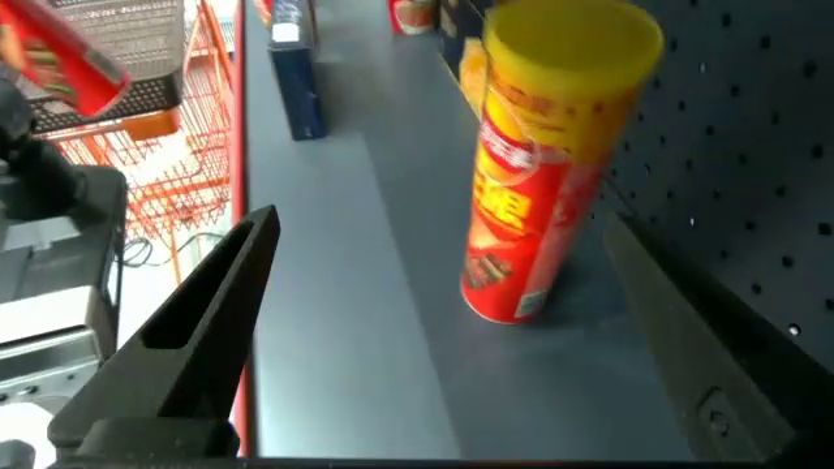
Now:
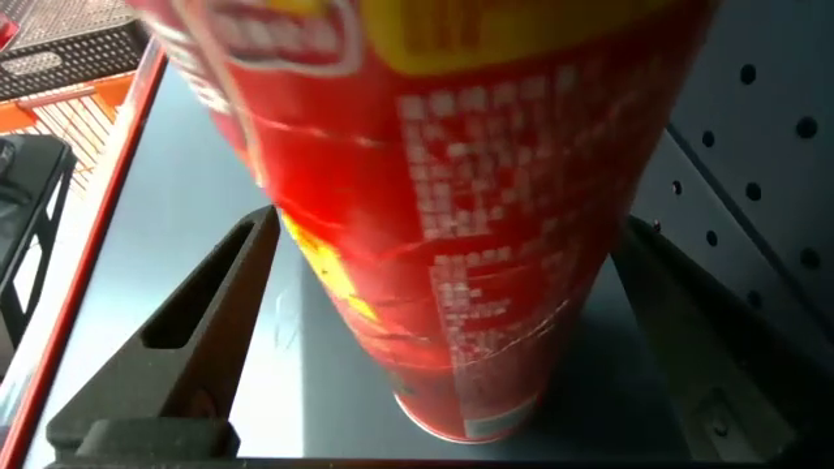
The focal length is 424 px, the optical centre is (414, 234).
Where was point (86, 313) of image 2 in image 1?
hidden
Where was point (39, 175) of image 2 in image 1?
[108, 198]
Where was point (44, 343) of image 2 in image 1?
hidden
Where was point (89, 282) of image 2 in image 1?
hidden
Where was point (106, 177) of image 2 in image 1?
[233, 196]
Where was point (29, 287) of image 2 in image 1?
[115, 289]
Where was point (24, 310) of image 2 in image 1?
[114, 307]
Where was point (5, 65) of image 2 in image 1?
[46, 106]
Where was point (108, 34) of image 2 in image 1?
[146, 82]
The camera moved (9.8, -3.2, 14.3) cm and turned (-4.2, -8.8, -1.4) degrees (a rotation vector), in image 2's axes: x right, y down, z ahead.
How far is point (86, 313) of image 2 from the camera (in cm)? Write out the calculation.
In image 1: hidden, so can't triangulate
Depth ≈ 22.5 cm
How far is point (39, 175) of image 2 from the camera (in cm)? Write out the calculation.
In image 1: (108, 198)
Lens distortion: small
Corrected for the turn = (108, 198) rotated by (4.2, 8.8, 1.4) degrees = (197, 165)
Shift in x = 197 - 39 = 158 px
Pixels from centre = 197 - 414 = -217 px
Depth = (focal length × move right - pixels from centre × move ahead) / shift = (424 × 9.8 - (-217) × 14.3) / 158 = (4155.2 - (-3103.1)) / 158 = 7258.3 / 158 = 45.9 cm
